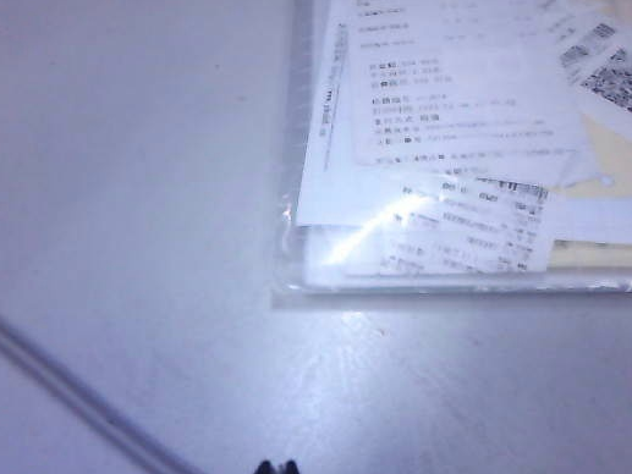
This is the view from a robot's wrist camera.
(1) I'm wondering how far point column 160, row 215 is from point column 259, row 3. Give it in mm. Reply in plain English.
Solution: Point column 259, row 3 and point column 160, row 215 are 125 mm apart.
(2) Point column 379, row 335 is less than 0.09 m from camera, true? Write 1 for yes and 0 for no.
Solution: 0
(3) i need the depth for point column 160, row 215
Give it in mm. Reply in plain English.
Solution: The depth of point column 160, row 215 is 190 mm.
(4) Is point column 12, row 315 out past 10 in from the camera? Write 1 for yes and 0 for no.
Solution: 0
